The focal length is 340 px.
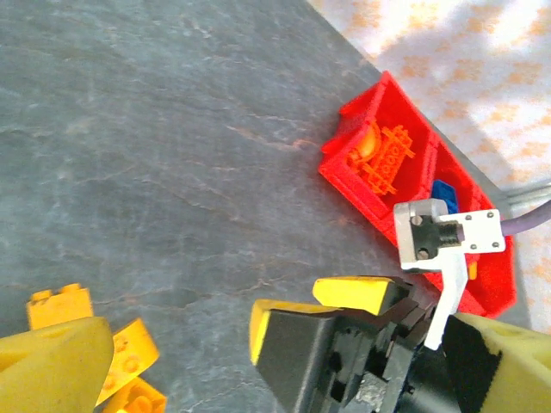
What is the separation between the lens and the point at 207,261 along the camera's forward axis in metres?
0.305

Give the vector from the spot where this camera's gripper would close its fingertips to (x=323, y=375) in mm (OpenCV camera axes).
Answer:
(25, 49, 74)

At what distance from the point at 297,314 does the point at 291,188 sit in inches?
9.23

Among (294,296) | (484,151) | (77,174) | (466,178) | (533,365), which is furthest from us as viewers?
(484,151)

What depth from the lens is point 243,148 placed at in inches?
14.50

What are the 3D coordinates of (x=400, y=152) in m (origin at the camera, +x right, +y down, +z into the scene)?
(0.176, -0.074, 0.459)

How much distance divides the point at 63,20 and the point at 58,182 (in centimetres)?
14.9

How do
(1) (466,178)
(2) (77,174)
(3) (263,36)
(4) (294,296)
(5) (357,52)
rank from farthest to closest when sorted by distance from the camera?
(5) (357,52) → (1) (466,178) → (3) (263,36) → (4) (294,296) → (2) (77,174)

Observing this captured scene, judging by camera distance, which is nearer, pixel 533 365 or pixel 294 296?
pixel 533 365

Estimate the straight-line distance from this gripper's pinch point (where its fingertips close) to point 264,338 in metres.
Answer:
0.097

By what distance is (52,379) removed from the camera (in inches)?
2.91

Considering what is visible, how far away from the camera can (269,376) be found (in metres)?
0.181

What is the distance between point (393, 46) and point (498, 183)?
1.566 feet

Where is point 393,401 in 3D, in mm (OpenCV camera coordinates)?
(57, 91, 157)

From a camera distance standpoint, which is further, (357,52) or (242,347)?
(357,52)

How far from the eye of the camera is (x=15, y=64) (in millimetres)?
256

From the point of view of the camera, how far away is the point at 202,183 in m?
0.325

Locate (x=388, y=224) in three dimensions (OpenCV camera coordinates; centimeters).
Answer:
(14.7, 2.2, 42.3)

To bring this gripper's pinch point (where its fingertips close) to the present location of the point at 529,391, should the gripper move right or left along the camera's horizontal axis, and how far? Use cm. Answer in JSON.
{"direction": "right", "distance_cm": 4.6}

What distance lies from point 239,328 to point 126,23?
1.014 ft

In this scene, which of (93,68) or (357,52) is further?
(357,52)

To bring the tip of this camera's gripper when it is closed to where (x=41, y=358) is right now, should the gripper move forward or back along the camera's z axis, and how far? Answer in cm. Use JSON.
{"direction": "back", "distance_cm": 2.3}

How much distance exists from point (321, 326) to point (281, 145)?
0.275 m

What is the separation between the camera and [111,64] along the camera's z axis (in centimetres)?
30.4

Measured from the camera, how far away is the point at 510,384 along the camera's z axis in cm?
6.6

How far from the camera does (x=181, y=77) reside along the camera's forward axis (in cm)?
34.6

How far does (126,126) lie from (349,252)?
0.941 feet
